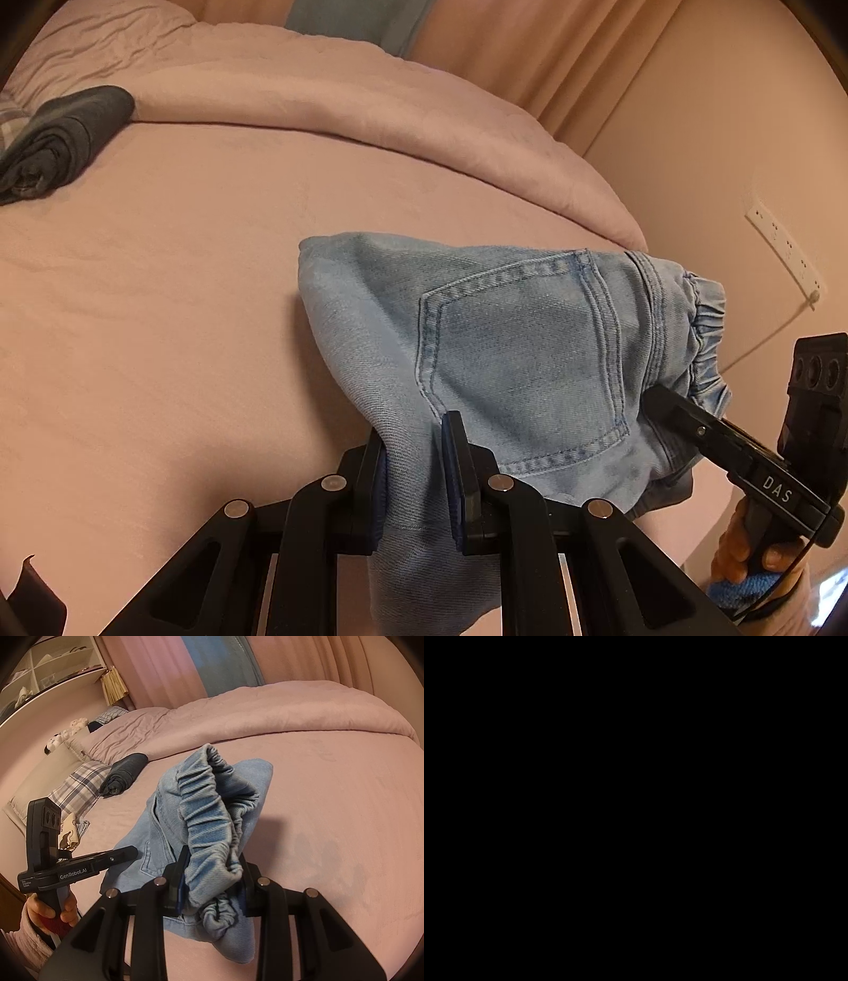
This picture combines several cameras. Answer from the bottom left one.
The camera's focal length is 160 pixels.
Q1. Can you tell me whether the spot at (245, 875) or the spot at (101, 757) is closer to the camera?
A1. the spot at (245, 875)

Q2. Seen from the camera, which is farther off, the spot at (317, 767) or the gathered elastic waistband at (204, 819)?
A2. the spot at (317, 767)

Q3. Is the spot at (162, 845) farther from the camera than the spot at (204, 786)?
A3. yes

